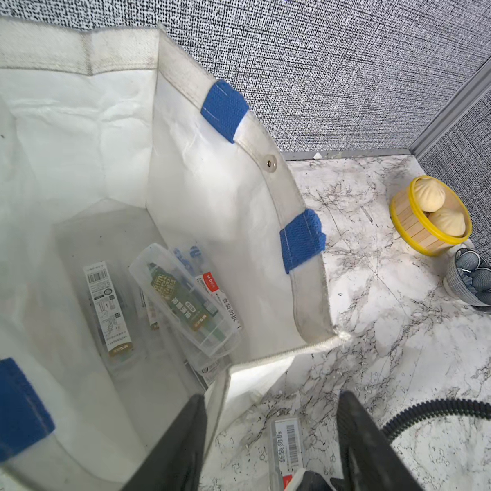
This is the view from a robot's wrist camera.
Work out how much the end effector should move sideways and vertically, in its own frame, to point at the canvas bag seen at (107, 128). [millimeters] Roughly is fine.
155 millimeters to the left and 66 millimeters up
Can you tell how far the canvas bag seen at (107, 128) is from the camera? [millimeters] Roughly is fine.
267 millimeters
